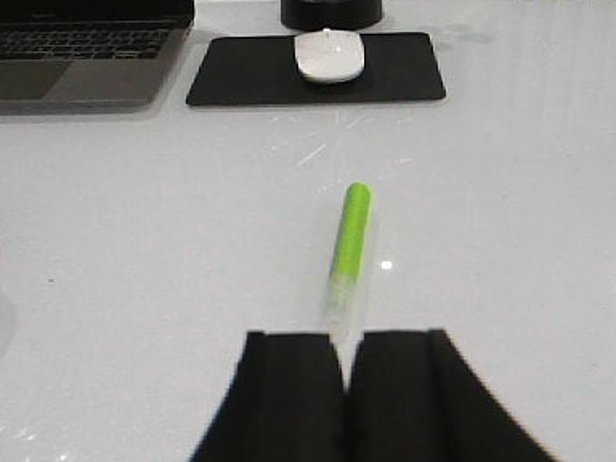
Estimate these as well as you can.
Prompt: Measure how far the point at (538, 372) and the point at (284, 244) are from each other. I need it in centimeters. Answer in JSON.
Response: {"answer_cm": 16.2}

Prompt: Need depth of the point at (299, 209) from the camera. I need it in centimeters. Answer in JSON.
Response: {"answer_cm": 48.6}

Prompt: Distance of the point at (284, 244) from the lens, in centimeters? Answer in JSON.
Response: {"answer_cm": 45.5}

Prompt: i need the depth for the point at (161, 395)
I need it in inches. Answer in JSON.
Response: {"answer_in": 14.1}

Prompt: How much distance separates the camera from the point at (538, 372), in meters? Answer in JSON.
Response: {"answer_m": 0.358}

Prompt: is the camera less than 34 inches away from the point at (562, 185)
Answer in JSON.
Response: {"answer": true}

